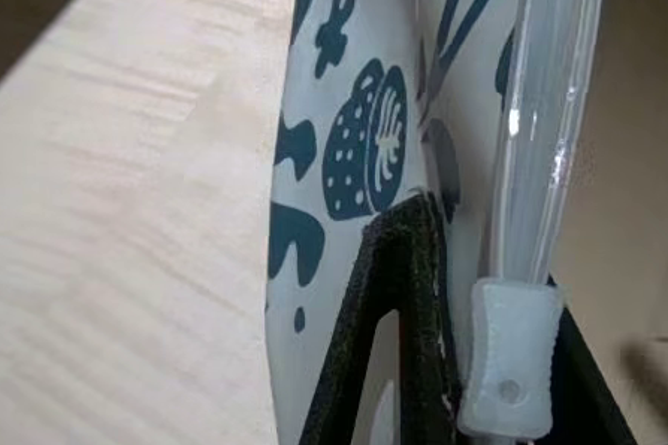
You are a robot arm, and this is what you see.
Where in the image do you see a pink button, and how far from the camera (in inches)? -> The camera can't see the pink button from here.
Give a pixel on the small white zip slider, and its distance along the optical axis in inches. -> x=508, y=381, 3.6 inches
